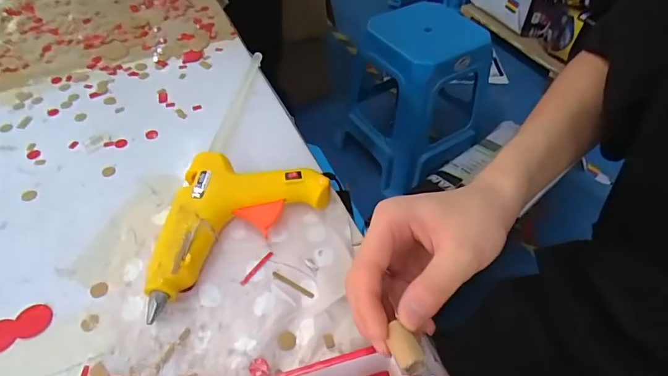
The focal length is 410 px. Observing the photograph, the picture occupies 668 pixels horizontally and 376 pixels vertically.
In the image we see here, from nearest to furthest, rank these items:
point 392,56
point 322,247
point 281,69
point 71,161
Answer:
point 322,247 → point 71,161 → point 392,56 → point 281,69

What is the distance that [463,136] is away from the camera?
1.345 meters

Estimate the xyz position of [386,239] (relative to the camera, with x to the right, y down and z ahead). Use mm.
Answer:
(33, 32, 255)

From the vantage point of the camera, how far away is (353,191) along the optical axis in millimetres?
1606

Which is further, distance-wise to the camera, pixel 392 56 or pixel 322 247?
pixel 392 56

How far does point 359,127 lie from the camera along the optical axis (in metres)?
1.352

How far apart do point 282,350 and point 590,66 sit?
36.8 cm

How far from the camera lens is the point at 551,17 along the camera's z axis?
1.653m

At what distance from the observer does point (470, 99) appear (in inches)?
55.08

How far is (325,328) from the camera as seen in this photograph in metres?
0.323

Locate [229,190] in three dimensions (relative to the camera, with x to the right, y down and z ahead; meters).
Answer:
(-0.096, 0.002, 0.377)

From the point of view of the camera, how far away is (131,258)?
366 millimetres

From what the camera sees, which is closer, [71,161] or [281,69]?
[71,161]

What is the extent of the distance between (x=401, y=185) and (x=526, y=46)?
0.867 m

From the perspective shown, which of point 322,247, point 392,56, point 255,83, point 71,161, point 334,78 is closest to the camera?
point 322,247

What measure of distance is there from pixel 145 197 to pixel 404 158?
1064 mm

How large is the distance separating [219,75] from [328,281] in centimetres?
34.3

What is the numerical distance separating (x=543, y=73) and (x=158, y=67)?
154.9cm

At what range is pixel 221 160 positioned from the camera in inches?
15.96

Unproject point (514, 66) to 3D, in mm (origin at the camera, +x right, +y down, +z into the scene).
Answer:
(713, -479, 1613)

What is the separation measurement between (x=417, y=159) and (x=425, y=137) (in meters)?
0.090

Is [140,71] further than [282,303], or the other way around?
[140,71]

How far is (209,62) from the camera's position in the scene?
0.565 meters
